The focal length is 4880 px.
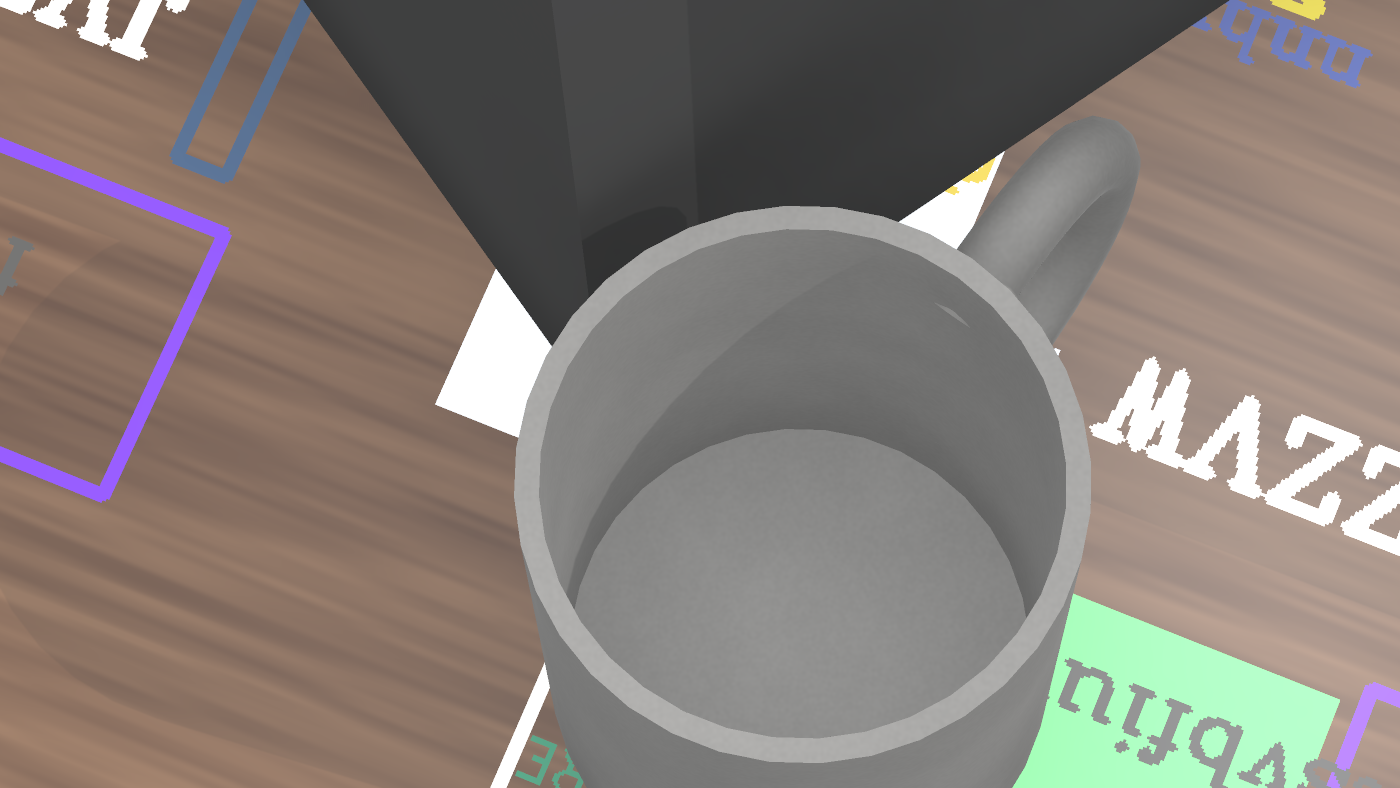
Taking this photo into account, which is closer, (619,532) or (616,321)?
(616,321)

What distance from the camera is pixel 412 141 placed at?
692mm

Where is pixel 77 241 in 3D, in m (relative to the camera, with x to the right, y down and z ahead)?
(-0.089, -0.022, 0.695)

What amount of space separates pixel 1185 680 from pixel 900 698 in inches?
1.57

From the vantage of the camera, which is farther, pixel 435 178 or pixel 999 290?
pixel 435 178

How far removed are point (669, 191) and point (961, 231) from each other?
9.0cm

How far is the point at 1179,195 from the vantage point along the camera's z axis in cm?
69.5

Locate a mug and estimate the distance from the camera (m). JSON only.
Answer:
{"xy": [820, 490], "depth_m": 0.679}

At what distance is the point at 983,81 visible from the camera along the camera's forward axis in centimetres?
65.9

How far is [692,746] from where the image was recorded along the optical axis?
0.581 metres

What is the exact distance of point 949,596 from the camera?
675 millimetres

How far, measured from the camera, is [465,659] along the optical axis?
678 millimetres

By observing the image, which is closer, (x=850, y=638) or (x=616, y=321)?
(x=616, y=321)

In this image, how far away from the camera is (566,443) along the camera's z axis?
0.613m

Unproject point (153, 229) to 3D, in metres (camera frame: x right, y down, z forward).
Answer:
(-0.078, -0.023, 0.696)

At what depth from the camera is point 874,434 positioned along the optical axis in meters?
0.678

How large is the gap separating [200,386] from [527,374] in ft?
0.152
